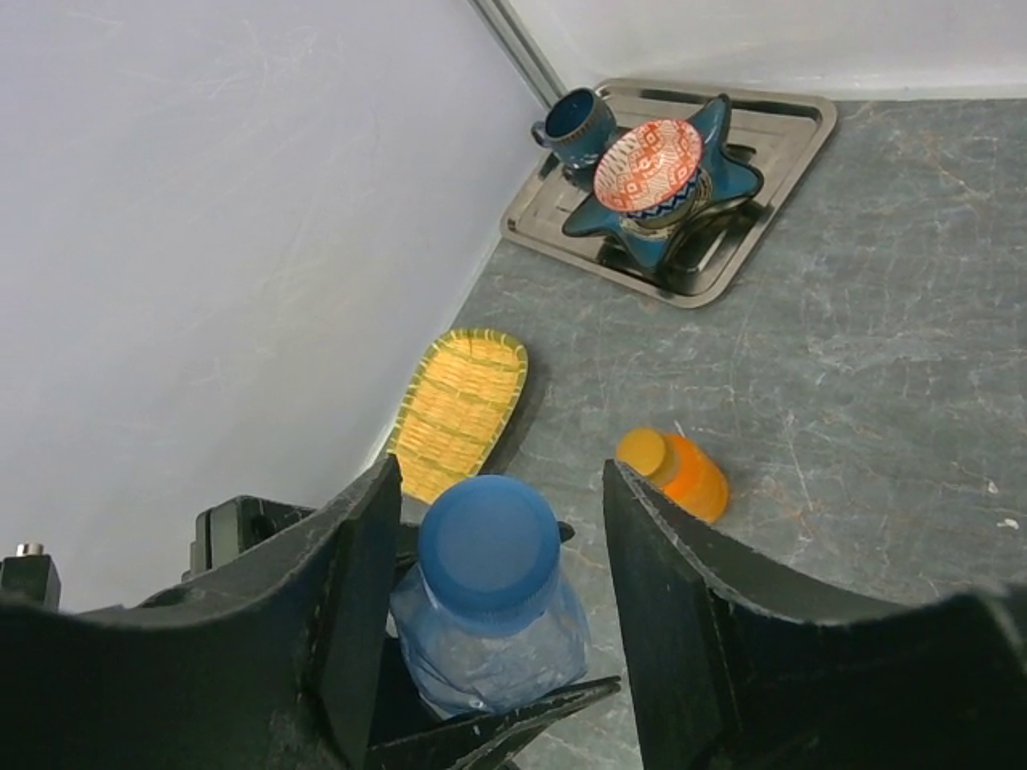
the blue cap at pixel (490, 533) or the orange bottle at pixel (676, 466) nearer to camera
the blue cap

I'm about to grab the blue cap at pixel (490, 533). How wide is it? (Unit: cm)
about 3.2 cm

Could you work out the distance between the orange bottle at pixel (676, 466) and the blue cap at pixel (490, 533)? (Unit: cm)
about 34.1 cm

